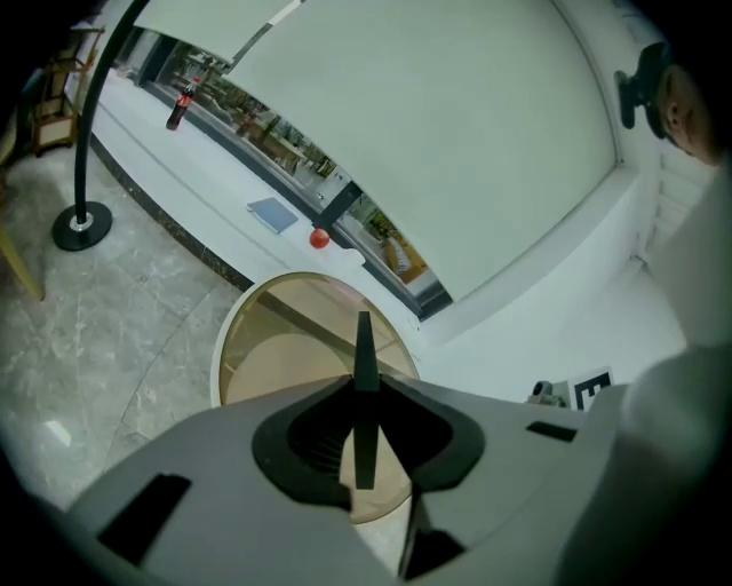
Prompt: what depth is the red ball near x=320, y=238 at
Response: 0.657 m

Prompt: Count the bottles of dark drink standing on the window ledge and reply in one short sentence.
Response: There is one bottle of dark drink on the ledge.

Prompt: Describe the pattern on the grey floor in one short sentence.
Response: The grey floor has a marble-like pattern with pale veins.

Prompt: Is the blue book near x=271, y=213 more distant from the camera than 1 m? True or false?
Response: False

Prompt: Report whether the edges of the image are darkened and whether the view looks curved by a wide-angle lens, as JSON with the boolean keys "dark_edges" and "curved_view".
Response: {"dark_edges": true, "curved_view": true}

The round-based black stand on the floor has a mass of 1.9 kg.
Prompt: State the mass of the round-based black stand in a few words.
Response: 1.9 kg

